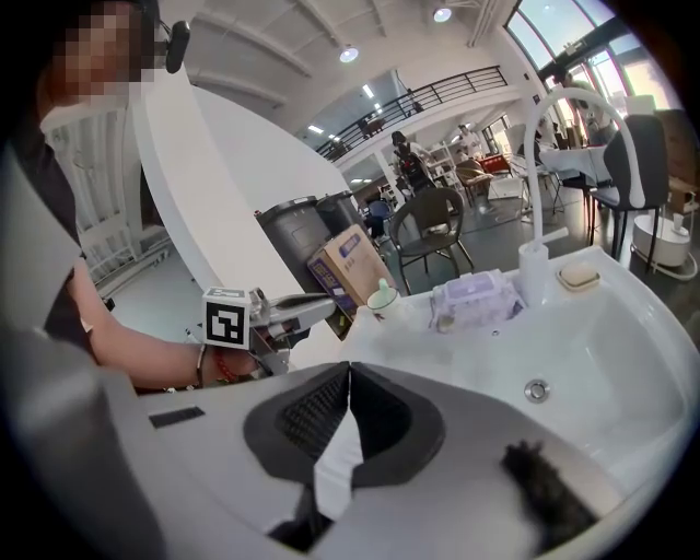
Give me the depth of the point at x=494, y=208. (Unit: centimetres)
197.6 centimetres
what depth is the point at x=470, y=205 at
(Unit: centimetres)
252.8 centimetres
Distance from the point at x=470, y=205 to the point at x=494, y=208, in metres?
0.617 metres
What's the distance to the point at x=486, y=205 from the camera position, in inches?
87.3 inches
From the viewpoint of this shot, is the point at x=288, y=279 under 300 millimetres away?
no
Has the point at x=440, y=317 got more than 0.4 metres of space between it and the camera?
no
